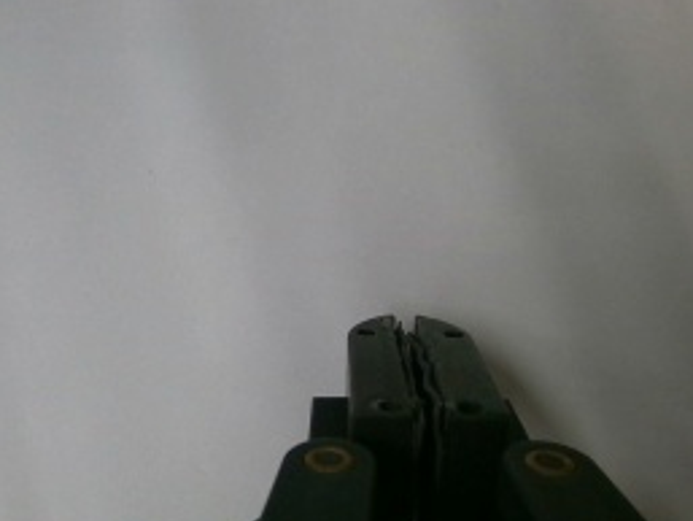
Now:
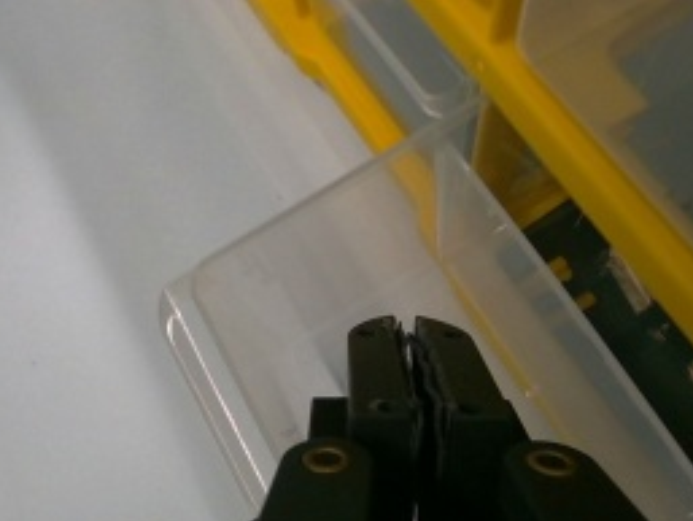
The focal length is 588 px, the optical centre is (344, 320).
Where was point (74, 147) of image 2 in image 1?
[317, 249]
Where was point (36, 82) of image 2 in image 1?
[247, 54]
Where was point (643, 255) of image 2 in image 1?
moved
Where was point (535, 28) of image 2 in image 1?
out of view
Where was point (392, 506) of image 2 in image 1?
on the gripper
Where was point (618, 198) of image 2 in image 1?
out of view
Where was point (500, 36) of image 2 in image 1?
out of view
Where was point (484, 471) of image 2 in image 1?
on the gripper
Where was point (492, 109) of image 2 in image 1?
out of view
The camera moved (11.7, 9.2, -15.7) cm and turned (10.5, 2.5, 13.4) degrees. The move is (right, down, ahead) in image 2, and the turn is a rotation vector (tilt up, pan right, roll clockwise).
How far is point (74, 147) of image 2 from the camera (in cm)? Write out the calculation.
Same point in image 1: (317, 249)
Lens distortion: small
Without the rotation = (317, 249) rotated by (-10.5, -2.5, -13.4) degrees = (288, 367)
Shift in y = 367 - 147 = 220 px
Pixels from centre = 367 - 320 = 47 px
Depth = (focal length × move down - pixels from centre × move ahead) / shift = (588 × 9.2 - 47 × (-15.7)) / 220 = (5409.6 - (-737.9)) / 220 = 6147.5 / 220 = 27.9 cm
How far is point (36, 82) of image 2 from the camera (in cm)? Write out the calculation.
Same point in image 1: (247, 54)
Lens distortion: small
Without the rotation = (247, 54) rotated by (-10.5, -2.5, -13.4) degrees = (183, 203)
Shift in x = 183 - 36 = 147 px
Pixels from centre = 183 - 344 = -161 px
Depth = (focal length × move right - pixels from centre × move ahead) / shift = (588 × 11.7 - (-161) × (-15.7)) / 147 = (6879.6 - 2527.7) / 147 = 4351.9 / 147 = 29.6 cm
